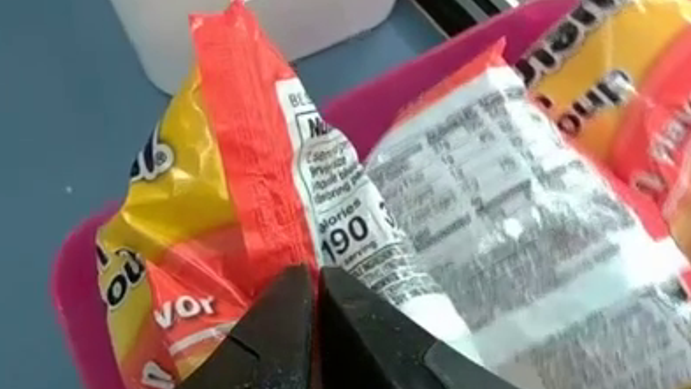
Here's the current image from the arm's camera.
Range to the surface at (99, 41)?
Approx. 10.2 inches
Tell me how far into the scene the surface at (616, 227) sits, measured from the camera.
Approx. 4.9 inches
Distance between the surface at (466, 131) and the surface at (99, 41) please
Approx. 7.7 inches
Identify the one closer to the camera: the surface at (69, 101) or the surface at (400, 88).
The surface at (400, 88)
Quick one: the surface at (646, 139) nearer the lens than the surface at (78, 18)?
Yes
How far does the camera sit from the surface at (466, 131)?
Approx. 5.6 inches
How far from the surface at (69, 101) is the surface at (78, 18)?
Approx. 2.0 inches
